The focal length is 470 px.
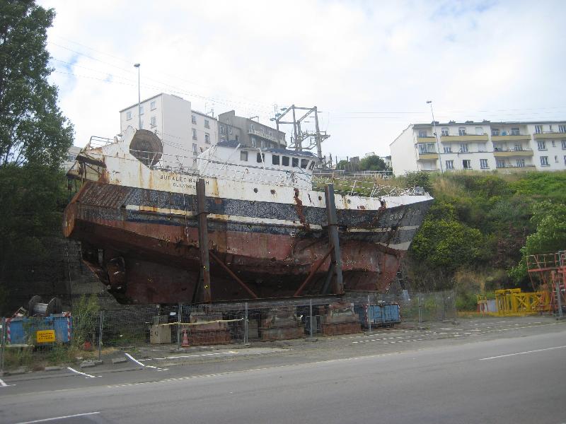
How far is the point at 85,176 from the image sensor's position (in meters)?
16.0

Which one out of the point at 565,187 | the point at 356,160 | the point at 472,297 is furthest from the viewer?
the point at 356,160

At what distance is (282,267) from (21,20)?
14.4 m

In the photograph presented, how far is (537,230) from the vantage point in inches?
982

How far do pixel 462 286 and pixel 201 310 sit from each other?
1816 cm

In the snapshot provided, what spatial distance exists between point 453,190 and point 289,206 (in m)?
21.6

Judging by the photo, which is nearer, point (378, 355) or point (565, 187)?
point (378, 355)

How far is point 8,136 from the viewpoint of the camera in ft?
57.8

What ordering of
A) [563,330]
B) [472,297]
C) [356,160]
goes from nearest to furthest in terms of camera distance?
[563,330], [472,297], [356,160]

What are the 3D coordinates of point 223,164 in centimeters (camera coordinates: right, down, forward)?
(-242, -193, 1892)

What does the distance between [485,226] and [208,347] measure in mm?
24299

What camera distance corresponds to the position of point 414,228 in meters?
22.5

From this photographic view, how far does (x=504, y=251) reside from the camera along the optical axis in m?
28.3

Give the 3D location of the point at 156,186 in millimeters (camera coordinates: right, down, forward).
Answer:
(-4422, -875, 16281)

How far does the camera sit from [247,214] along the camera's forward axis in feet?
57.8

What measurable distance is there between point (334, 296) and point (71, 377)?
33.4ft

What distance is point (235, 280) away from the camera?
17984 millimetres

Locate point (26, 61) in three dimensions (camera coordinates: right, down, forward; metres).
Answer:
(-10.28, -6.05, 18.73)

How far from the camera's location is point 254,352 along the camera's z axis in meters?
12.4

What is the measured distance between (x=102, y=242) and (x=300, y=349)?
25.7 feet

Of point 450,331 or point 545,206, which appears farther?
point 545,206

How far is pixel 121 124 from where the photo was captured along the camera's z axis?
53000 millimetres
